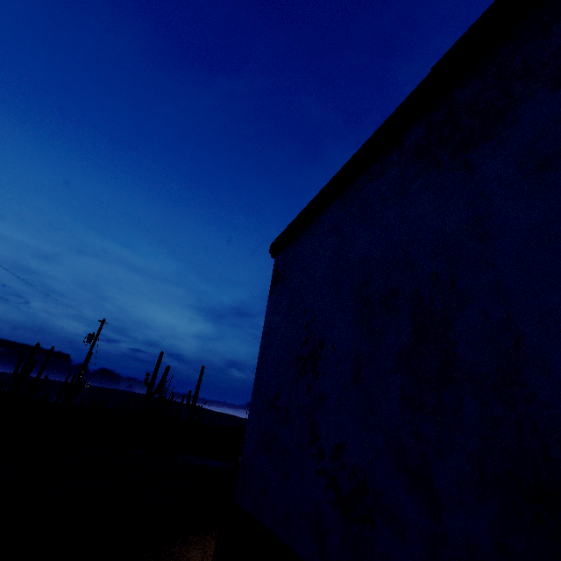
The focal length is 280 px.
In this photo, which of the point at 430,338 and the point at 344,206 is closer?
the point at 430,338

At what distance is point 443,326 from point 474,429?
1.65 ft

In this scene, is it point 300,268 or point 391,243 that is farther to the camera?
point 300,268

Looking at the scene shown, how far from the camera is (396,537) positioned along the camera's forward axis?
139 cm

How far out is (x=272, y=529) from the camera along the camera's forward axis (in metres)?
2.30

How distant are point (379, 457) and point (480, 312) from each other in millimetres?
986

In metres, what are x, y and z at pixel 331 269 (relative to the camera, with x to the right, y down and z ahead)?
(0.51, -0.11, 2.80)

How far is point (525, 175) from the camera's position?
4.58ft

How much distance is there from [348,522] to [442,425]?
88 centimetres

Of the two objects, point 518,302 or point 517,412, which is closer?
point 517,412

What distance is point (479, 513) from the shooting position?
3.71 ft

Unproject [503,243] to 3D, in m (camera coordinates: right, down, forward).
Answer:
(1.10, -0.18, 1.39)

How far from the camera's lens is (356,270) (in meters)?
2.42

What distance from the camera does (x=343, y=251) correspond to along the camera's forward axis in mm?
2717

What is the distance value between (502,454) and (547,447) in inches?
6.3

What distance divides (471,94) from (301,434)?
2831 millimetres

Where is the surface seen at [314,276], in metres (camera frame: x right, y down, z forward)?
(0.37, -0.04, 3.09)

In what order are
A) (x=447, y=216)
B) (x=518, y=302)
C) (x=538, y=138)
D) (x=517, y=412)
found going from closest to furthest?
(x=517, y=412), (x=518, y=302), (x=538, y=138), (x=447, y=216)

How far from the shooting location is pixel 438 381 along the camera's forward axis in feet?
4.77

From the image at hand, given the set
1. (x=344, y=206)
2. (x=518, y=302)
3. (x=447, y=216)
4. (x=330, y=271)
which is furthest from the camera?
(x=344, y=206)

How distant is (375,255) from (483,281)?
2.95 feet

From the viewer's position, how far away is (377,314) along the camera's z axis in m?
2.02

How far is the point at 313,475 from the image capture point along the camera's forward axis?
2072 mm
